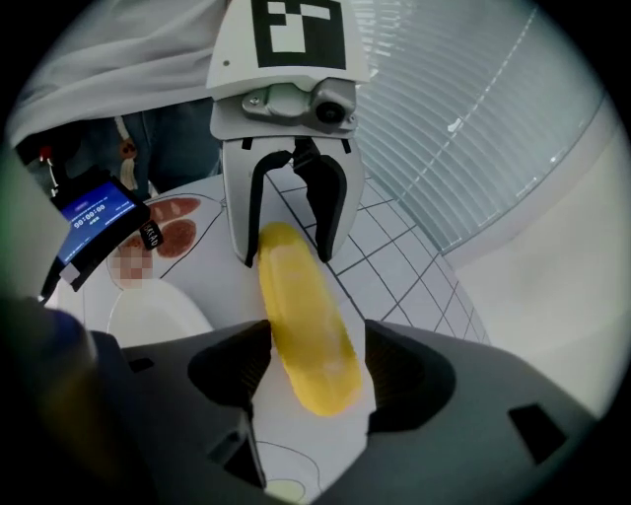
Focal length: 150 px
Looking at this photo, is the spot at pixel [383, 251] farther from the camera than the spot at pixel [263, 119]?
Yes
Please report the distance between the lens and the spot at pixel [213, 285]. In cm, please. Use a full sentence.
The camera is separated from the spot at pixel [213, 285] by 11.7 cm.
Depth estimate for the spot at pixel [291, 252], please. In cm, please. Use a full sentence.
The camera's distance to the spot at pixel [291, 252] comes out to 11.5 cm.
How far is the spot at pixel [283, 369] from me, looking through this camera? In cm, please. Use a full sentence.
The z-distance from the camera to the spot at pixel [283, 369] is 10.2 cm.
Estimate, in the real 3D scene, the distance from the spot at pixel [283, 369] to the spot at pixel [212, 290]. In cm, please. Use a full sentence.
From the spot at pixel [283, 369] to the spot at pixel [212, 290] it is 9.1 cm.
